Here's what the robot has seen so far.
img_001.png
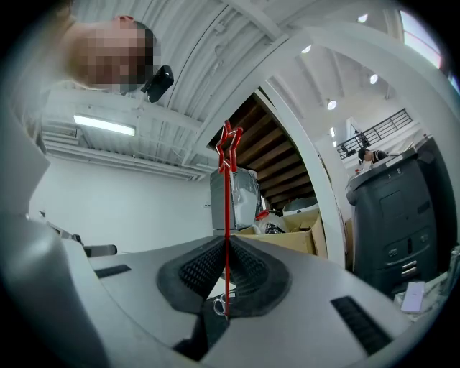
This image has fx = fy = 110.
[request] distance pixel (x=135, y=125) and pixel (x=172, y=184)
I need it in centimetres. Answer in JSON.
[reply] {"estimate_cm": 169}
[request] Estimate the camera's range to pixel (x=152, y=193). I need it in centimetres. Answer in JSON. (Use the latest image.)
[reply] {"estimate_cm": 234}
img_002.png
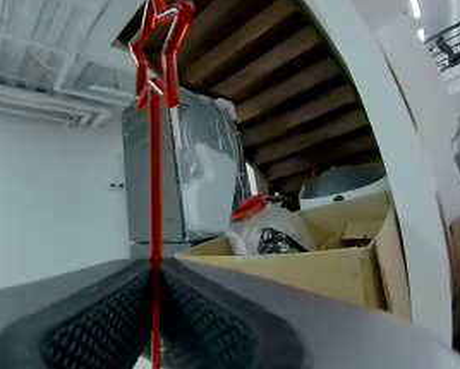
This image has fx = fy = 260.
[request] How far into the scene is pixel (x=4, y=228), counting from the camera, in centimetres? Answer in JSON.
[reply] {"estimate_cm": 191}
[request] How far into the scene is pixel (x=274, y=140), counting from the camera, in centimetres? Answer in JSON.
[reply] {"estimate_cm": 255}
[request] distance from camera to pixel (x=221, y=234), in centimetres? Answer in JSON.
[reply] {"estimate_cm": 127}
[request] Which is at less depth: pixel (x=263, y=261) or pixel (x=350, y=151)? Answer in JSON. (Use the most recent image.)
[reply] {"estimate": "pixel (x=263, y=261)"}
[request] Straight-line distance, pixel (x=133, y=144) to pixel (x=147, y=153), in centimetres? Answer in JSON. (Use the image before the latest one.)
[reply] {"estimate_cm": 39}
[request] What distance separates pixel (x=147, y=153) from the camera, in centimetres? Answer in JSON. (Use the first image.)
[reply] {"estimate_cm": 225}
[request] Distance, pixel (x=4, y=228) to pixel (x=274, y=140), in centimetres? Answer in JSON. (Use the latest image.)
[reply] {"estimate_cm": 278}
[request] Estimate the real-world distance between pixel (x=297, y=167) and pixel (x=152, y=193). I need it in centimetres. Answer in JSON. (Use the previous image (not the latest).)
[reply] {"estimate_cm": 328}
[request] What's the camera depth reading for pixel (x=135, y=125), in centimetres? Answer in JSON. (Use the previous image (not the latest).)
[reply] {"estimate_cm": 148}
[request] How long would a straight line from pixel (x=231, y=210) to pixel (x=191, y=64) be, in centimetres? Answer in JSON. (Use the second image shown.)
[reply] {"estimate_cm": 136}
